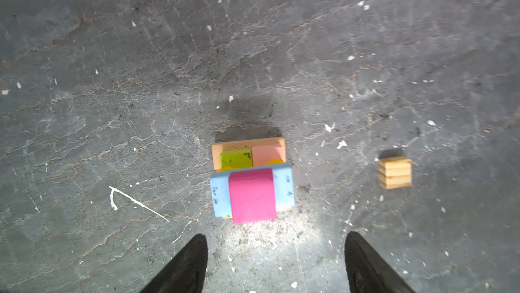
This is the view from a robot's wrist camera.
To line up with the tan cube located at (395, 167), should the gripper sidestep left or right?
Right.
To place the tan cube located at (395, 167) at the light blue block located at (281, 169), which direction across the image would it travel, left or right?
Left.
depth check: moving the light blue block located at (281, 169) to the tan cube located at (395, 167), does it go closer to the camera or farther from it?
Farther.
